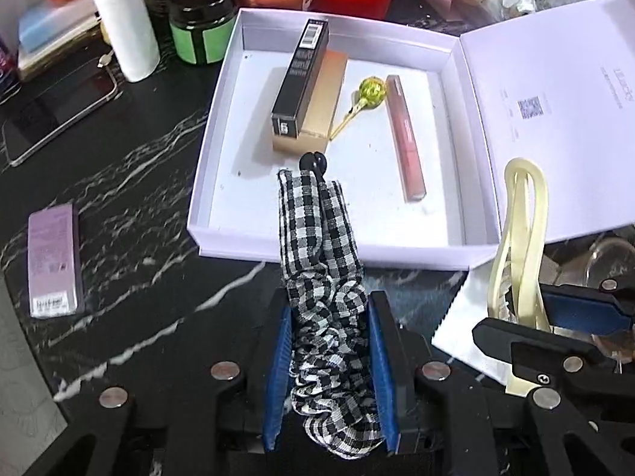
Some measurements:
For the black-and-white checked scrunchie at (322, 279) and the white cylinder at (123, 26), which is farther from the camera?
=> The white cylinder
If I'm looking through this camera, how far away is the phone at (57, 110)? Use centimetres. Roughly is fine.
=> 30 cm
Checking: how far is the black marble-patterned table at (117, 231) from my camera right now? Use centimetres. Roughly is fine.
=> 27 cm
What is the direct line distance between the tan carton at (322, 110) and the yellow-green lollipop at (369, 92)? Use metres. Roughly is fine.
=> 0.06 m
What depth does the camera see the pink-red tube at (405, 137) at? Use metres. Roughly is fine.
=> 0.32 m
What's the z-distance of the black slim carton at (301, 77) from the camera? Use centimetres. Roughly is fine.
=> 27 cm
